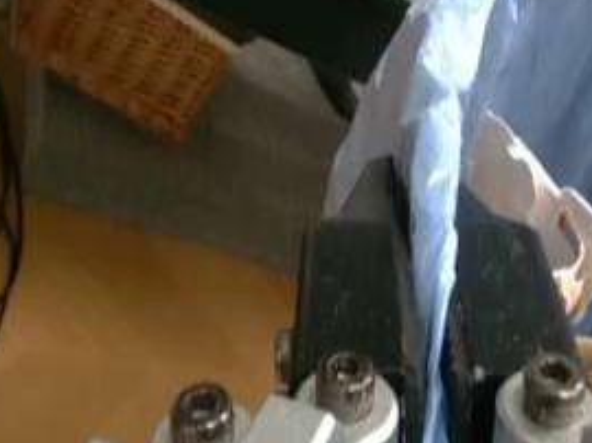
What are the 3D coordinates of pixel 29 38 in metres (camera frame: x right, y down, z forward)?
(-0.372, -0.194, 1.022)

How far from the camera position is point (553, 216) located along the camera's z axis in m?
0.151

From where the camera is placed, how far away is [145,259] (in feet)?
3.817

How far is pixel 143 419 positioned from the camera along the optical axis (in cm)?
102.0

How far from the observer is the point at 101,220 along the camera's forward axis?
3.787ft

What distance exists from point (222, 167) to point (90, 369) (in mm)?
340

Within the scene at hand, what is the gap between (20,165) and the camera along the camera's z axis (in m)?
1.112

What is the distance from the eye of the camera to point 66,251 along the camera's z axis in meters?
1.088

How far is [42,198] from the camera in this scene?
3.637ft

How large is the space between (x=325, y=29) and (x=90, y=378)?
2.660ft

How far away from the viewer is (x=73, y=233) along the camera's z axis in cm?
110.8

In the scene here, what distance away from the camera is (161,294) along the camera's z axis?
1147mm

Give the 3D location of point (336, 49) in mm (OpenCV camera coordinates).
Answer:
(17, -53, 289)

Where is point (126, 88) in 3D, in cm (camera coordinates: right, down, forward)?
(-25.2, -15.1, 108.5)

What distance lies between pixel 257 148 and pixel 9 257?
415mm
